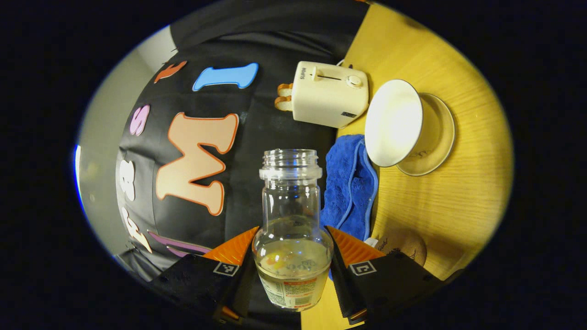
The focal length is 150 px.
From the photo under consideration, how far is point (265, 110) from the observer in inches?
18.34

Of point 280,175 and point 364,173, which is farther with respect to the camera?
point 364,173

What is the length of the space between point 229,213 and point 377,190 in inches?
17.23

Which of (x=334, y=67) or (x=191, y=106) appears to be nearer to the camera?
(x=334, y=67)

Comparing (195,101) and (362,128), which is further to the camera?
(195,101)

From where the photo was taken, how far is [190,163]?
0.422 meters

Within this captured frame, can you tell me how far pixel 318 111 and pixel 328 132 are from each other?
0.621ft

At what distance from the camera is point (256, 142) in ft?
1.498

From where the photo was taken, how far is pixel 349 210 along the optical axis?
8.62 inches

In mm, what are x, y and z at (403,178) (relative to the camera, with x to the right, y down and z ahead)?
(131, 15, 138)

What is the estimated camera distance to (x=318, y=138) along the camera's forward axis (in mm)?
471

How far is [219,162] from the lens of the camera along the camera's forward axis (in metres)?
0.433

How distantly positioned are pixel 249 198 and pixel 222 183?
10.5 cm

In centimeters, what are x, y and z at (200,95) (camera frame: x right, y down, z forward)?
(-36.5, -32.2, 42.3)

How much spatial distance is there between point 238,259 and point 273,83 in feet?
1.778

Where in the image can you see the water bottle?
(292, 229)

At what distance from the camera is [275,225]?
0.086m

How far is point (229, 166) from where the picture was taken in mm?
442
